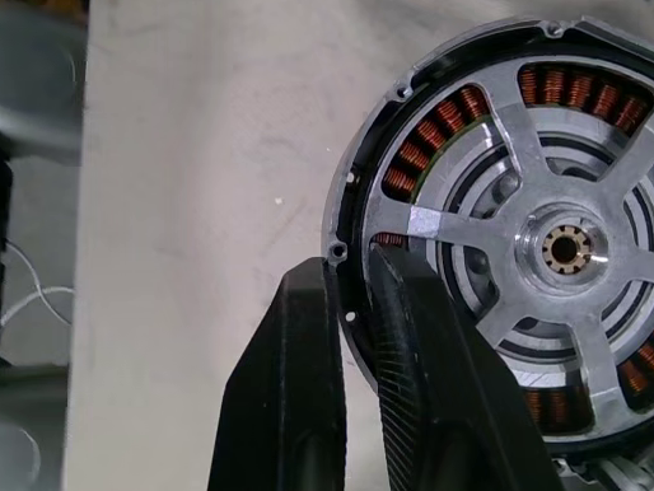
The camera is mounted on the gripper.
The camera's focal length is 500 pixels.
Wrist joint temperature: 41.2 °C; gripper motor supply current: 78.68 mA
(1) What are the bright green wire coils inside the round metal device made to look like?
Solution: The coils are copper-coloured, not green.
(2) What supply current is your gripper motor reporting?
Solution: My gripper motor is reporting a supply current of 78.68 mA.
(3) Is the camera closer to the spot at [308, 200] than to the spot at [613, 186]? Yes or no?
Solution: no
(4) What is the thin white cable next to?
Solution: The pale tabletop's left edge
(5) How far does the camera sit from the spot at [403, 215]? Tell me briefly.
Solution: Relative to the camera, the spot at [403, 215] sits at a depth of 11 cm.
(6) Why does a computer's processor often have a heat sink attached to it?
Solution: A heat sink draws heat away from the processor so that it doesn't overheat.
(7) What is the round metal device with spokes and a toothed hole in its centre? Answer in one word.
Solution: Motor
